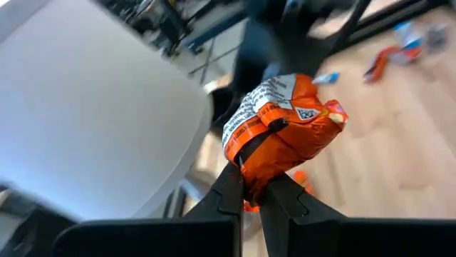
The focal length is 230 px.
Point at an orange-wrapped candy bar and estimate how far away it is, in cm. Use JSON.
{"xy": [281, 128], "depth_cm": 9.0}
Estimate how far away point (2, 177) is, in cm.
21.9
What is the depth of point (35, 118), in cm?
20.2
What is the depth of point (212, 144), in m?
0.73
